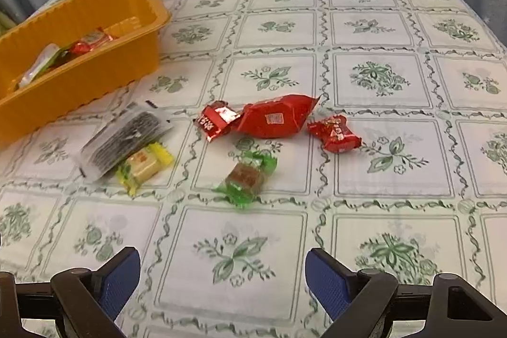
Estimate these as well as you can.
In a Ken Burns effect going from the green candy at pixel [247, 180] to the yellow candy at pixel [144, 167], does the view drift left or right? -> Left.
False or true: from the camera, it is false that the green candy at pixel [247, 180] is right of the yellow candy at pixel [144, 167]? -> False.
